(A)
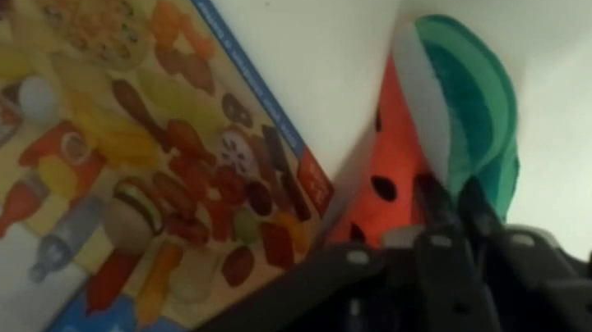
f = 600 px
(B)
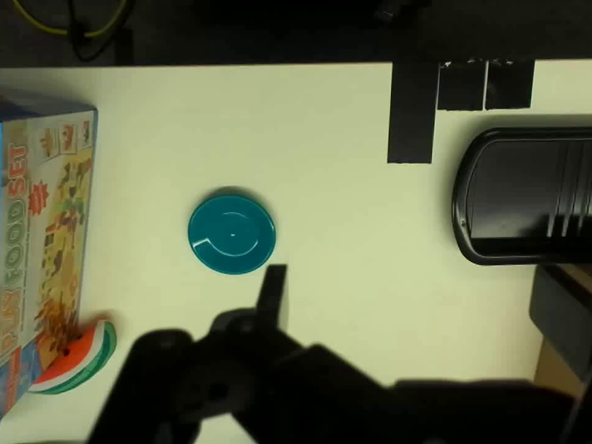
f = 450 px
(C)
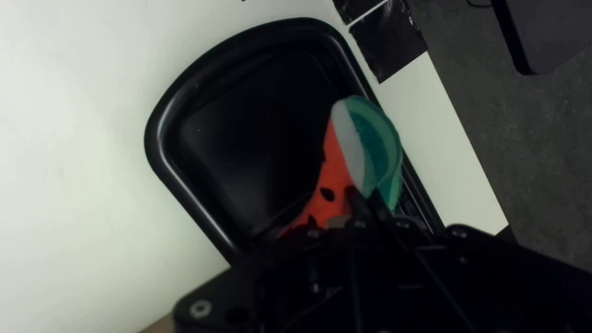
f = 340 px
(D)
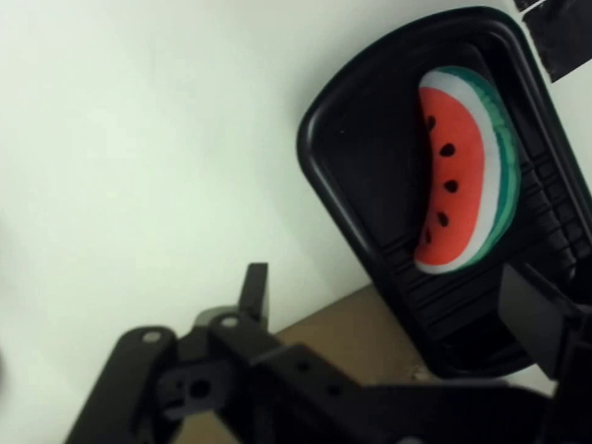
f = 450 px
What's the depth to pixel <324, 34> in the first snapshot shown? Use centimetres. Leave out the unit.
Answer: 19.1
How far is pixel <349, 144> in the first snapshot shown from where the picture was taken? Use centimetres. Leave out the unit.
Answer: 21.7
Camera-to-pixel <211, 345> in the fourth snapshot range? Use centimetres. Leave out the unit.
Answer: 11.1
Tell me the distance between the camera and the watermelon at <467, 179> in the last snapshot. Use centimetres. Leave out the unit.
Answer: 27.6
